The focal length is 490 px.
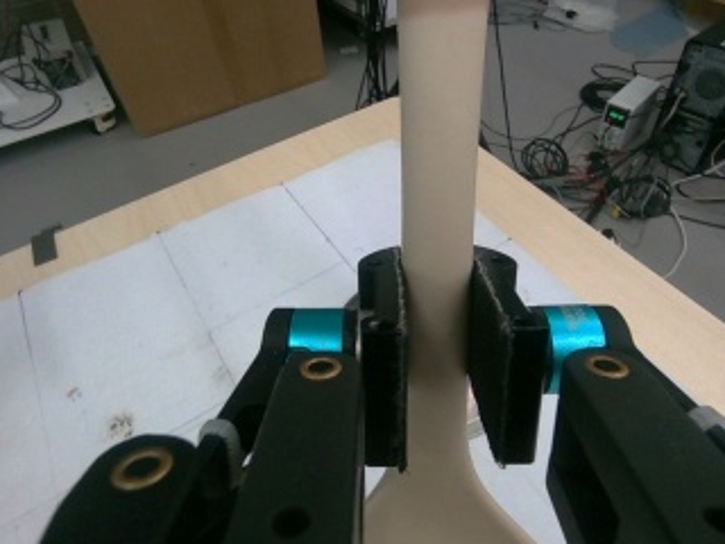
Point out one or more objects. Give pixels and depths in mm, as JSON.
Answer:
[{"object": "handle", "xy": [445, 146], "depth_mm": 86}]

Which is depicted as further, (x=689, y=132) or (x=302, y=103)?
(x=302, y=103)

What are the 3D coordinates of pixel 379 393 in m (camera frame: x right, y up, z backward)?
(0.003, -0.019, -0.078)

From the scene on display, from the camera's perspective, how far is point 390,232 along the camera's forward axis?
17.61 inches

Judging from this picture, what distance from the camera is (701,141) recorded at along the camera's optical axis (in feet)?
4.361

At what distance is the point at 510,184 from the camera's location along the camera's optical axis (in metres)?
0.498

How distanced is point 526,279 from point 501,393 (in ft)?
1.109

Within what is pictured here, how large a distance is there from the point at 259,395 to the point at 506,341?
3.9 cm

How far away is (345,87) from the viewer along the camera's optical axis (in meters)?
1.894

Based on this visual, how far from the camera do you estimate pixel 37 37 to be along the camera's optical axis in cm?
183.5

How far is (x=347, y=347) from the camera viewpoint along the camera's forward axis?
0.265 ft

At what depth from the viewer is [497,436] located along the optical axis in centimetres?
8.1

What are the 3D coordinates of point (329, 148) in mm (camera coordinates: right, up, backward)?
(-37, 142, -571)

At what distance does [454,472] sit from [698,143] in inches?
62.85

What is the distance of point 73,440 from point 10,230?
1461 millimetres

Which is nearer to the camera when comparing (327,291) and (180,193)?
(327,291)

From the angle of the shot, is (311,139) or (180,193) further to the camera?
(311,139)

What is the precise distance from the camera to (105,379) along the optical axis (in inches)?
14.57
